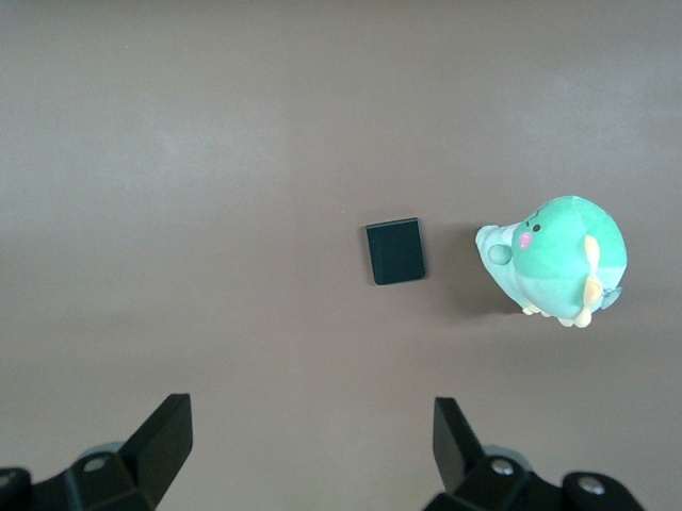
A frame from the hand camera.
Less than 1 m from the camera: is that where point x=113, y=437 is? Write 1 for yes and 0 for no.
1

Need depth of the phone near x=395, y=251 from the camera. A rough figure will do.
about 0.57 m

Please give distance of point x=85, y=331 from the phone near x=395, y=251. A rough figure will do.
about 0.48 m

Check whether the distance from the camera to point x=385, y=62 is below 0.95 m. Write 1 for yes and 0 for no.
1

In this picture, how far from the camera is point x=222, y=281? A rough figure will do.
about 0.60 m

How far does point x=386, y=87 sit from point x=101, y=85? A rough figure will do.
about 0.39 m

Find the distance between point x=222, y=281 and point x=113, y=437. A rough figure will do.
about 0.31 m

